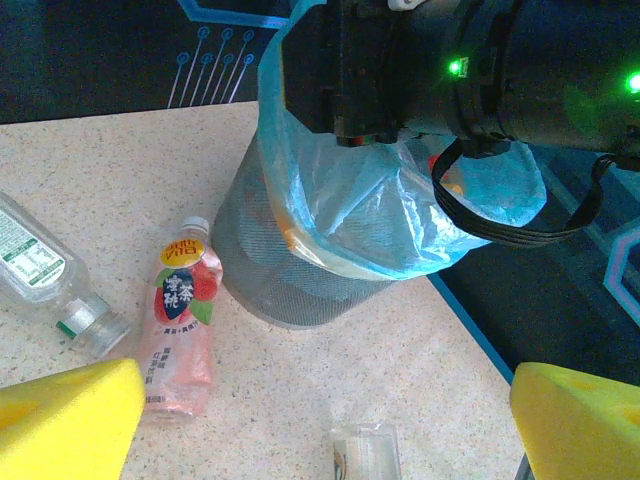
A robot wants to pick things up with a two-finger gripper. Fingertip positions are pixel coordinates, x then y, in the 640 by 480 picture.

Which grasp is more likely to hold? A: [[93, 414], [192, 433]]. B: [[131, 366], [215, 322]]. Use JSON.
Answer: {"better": "B", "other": "slips"}

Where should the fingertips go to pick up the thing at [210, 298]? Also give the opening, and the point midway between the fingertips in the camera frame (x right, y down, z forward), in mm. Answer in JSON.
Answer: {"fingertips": [[131, 327], [213, 324]], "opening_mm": 76, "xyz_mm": [-138, 82, 369]}

